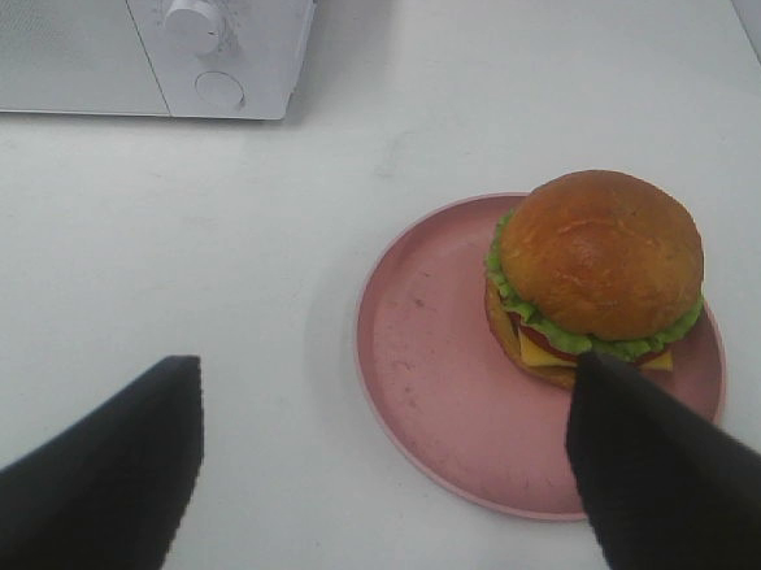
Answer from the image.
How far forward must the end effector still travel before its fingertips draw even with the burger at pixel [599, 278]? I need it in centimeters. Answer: Around 19.3 cm.
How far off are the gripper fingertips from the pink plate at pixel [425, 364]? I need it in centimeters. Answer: Around 28.5 cm.
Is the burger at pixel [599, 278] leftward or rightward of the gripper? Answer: Right.
